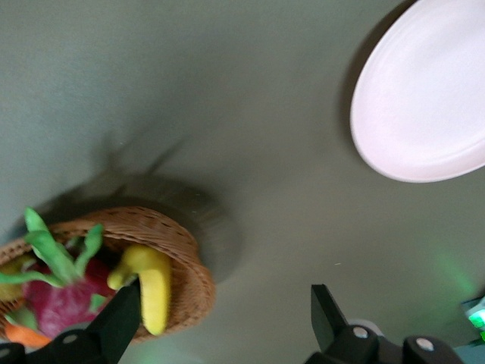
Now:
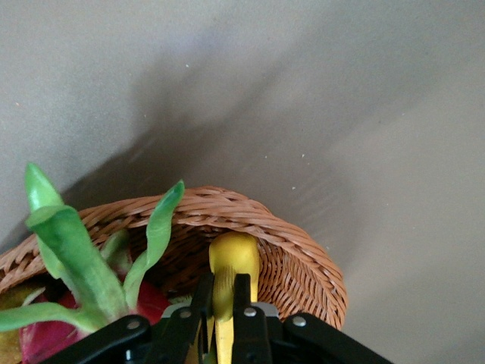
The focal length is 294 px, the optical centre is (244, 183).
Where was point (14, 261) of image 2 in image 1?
[19, 245]
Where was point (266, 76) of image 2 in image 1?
[169, 151]
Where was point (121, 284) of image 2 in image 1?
[74, 265]
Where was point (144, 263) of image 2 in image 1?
[85, 255]
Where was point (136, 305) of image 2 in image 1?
[84, 276]
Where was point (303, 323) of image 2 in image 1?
on the gripper
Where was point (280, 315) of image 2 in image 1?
[187, 287]
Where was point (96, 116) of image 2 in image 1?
[68, 163]
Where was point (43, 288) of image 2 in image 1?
[34, 259]
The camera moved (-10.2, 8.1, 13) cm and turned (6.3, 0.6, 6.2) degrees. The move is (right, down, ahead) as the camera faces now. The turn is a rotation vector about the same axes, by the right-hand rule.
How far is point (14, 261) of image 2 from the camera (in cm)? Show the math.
In image 1: (19, 245)
Lens distortion: small
Without the rotation = (19, 245) rotated by (-6.3, -0.6, -6.2) degrees = (16, 306)
Parallax in y = 306 - 261 = 45 px
Pixels from centre = 306 - 183 = 123 px
Depth = (focal length * move down - pixels from centre * move ahead) / parallax = (294 * 8.1 - 123 * 13) / 45 = (2381.4 - 1599) / 45 = 782.4 / 45 = 17.4 cm
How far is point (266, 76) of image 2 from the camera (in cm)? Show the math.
In image 1: (169, 151)
Lens distortion: small
Without the rotation = (169, 151) rotated by (-6.3, -0.6, -6.2) degrees = (165, 192)
Parallax in y = 192 - 76 = 116 px
Pixels from centre = 192 - 183 = 9 px
Depth = (focal length * move down - pixels from centre * move ahead) / parallax = (294 * 8.1 - 9 * 13) / 116 = (2381.4 - 117) / 116 = 2264.4 / 116 = 19.5 cm
